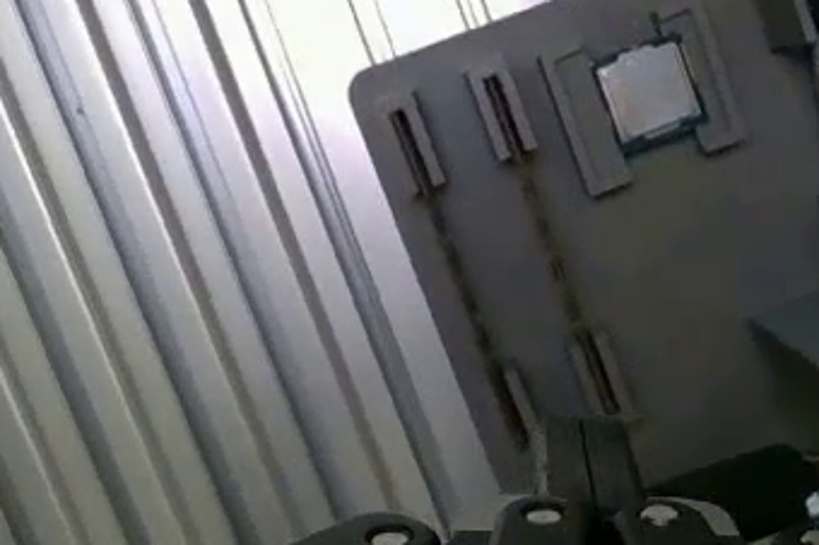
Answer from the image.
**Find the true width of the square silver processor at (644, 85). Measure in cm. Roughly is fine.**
3 cm

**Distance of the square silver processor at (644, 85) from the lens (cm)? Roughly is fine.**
36 cm

